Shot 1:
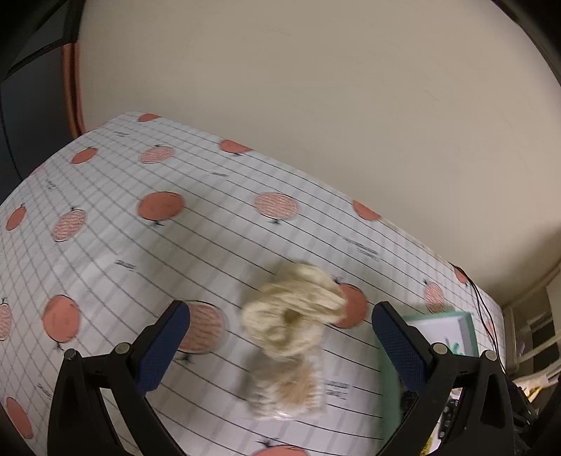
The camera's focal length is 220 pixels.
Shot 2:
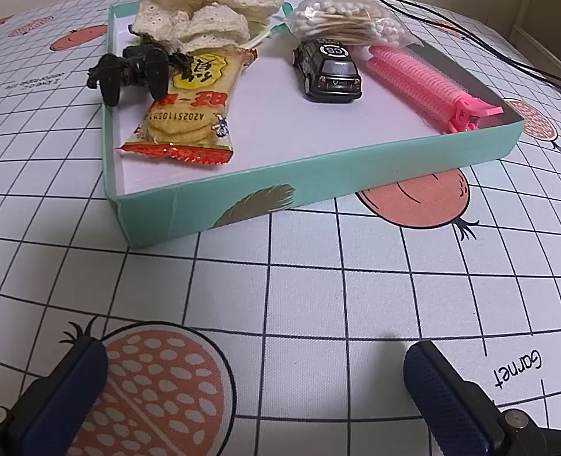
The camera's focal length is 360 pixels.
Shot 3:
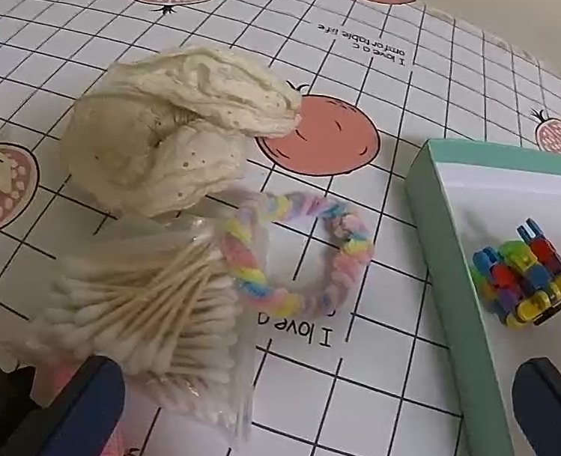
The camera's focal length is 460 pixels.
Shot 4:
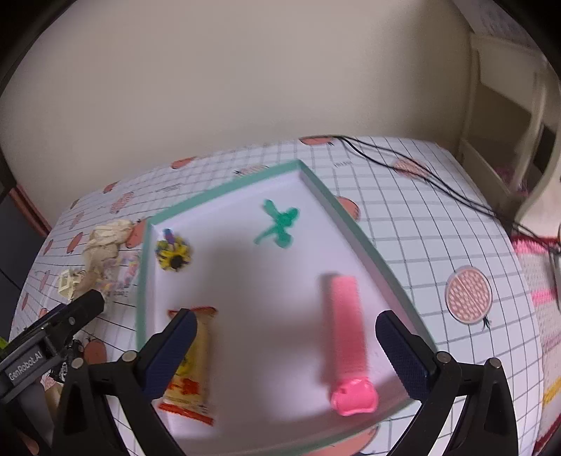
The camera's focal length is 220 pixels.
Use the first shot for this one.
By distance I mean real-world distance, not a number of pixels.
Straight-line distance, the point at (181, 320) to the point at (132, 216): 21.1 centimetres.
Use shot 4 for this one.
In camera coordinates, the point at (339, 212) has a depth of 20.5 centimetres.
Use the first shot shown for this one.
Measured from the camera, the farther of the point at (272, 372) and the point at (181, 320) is the point at (272, 372).
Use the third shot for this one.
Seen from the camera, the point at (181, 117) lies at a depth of 18.8 centimetres.
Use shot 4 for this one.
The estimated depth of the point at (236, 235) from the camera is 22.8 centimetres.
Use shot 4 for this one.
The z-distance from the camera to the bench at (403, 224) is 19.9 centimetres.
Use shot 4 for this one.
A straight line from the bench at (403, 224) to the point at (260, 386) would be 20.3 centimetres long.
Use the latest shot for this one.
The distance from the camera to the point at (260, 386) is 13.4 centimetres.
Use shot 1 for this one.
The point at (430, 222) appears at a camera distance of 35.4 centimetres.
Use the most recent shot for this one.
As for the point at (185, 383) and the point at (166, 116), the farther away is the point at (166, 116).
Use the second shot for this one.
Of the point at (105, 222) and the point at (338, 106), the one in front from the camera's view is the point at (105, 222).
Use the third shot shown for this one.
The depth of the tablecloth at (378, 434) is 16.4 centimetres.
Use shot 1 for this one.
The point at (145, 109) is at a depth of 41.0 centimetres.
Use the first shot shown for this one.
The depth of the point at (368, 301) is 25.5 centimetres.
